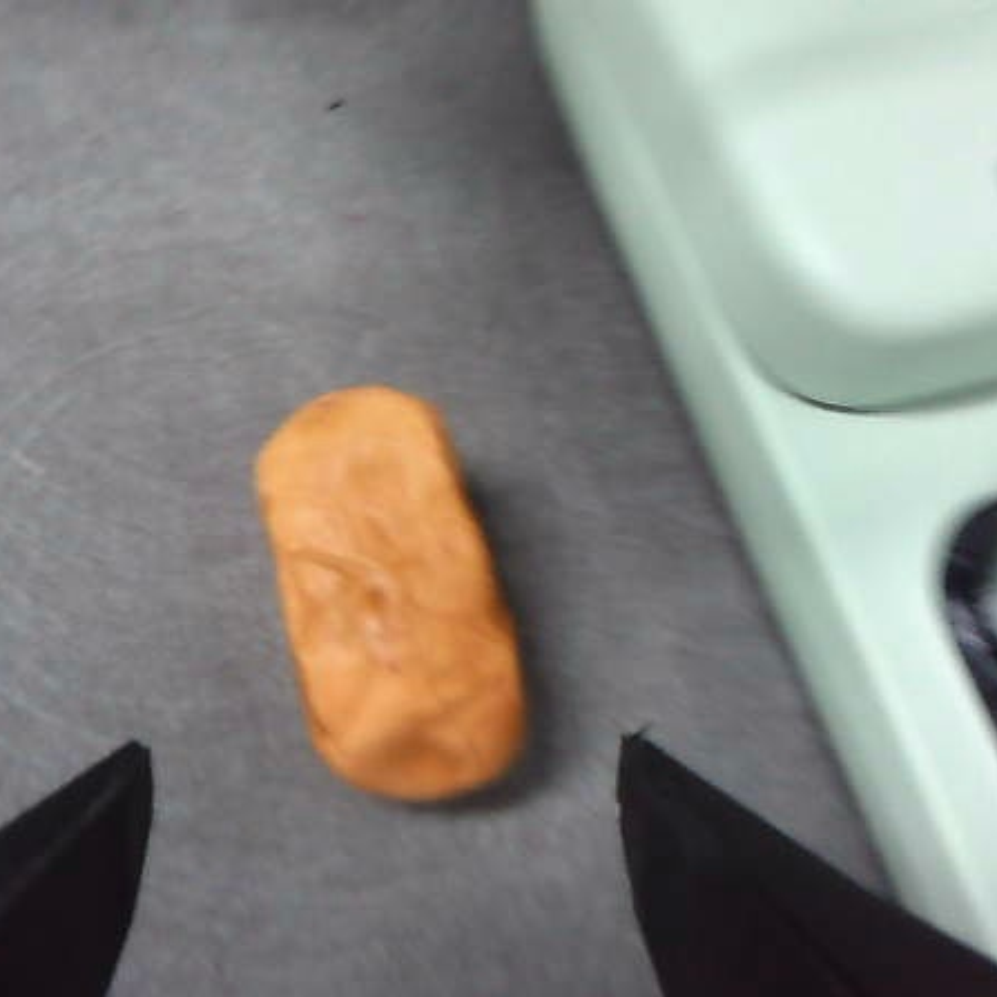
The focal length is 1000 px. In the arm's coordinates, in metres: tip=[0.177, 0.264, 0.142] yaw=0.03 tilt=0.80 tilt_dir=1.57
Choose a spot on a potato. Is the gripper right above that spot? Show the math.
Potato: pixel (391, 594)
Going straight down, the gripper lands at: (364, 878)
Gap right in the picture ~ 0.004 m
Gap up in the picture ~ 0.051 m
Picture right, in the arm's axes = (cos(yaw), sin(yaw)) = (cos(0.03), sin(0.03)) = (1.000, 0.030)
Picture up, in the arm's axes = (-sin(yaw), cos(yaw)) = (-0.030, 1.000)
Move = gap right * picture right + gap up * picture up = 0.004 * (1.000, 0.030) + 0.051 * (-0.030, 1.000) = (0.002, 0.051) m
New position = tip + move = (0.177, 0.264) + (0.002, 0.051) = (0.179, 0.315) m
Length of the move = sqrt(0.002**2 + 0.051**2) = 0.051 m
Lined up (within 0.02 m)? 0.051 >= 0.02, so no
